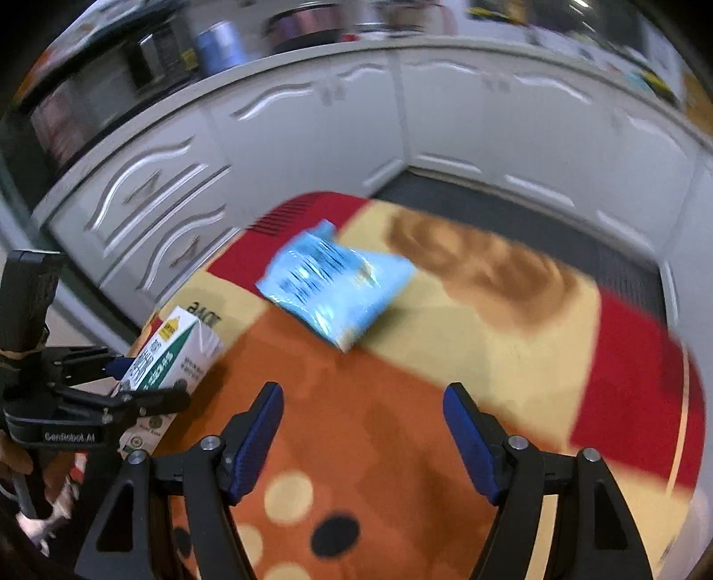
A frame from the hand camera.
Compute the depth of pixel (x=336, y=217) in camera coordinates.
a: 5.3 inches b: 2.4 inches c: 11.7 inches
c

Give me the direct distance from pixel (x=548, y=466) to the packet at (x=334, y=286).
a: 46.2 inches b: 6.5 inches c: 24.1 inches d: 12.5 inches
b

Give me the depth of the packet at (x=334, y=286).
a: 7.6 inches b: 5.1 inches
a

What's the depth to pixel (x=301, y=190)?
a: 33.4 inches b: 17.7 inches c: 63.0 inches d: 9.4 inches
a

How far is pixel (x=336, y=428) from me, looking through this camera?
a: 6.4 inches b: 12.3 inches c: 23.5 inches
a

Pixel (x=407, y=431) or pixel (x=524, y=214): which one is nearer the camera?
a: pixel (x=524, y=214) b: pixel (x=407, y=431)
b

